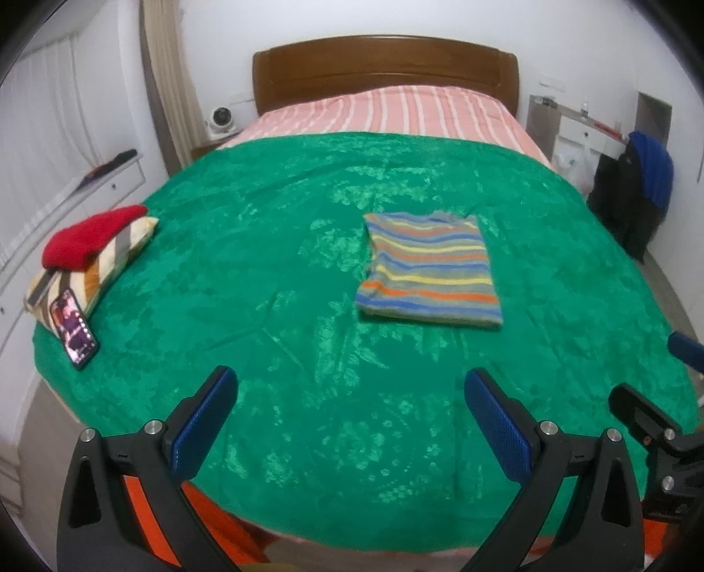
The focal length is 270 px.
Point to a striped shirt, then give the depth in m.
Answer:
(430, 269), 0.362 m

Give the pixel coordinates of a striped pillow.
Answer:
[101,264]

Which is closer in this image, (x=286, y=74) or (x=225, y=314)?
(x=225, y=314)

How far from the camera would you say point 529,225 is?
0.480 m

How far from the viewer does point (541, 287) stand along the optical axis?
35.8 centimetres

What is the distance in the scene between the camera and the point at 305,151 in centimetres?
85.2

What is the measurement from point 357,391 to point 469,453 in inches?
5.36

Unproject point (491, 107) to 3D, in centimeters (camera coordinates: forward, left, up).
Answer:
(114.5, -82.3, 107.2)

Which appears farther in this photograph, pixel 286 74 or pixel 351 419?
pixel 286 74

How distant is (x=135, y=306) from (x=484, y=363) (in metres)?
0.545

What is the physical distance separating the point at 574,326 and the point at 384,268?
0.999 feet

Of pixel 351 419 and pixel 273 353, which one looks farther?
pixel 273 353

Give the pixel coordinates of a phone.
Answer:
[75, 332]

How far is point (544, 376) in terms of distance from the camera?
257 millimetres

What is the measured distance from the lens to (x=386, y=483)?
20.7 cm

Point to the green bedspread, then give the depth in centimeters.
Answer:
[273, 273], 41.3 centimeters

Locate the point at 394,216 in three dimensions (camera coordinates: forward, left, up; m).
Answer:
(0.477, -0.081, 0.139)

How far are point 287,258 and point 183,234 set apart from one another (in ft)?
0.969

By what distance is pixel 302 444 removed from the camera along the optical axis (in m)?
0.236

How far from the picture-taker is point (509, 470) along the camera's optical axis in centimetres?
6.2

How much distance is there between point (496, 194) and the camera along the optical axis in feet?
1.899

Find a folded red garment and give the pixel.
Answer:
(91, 238)
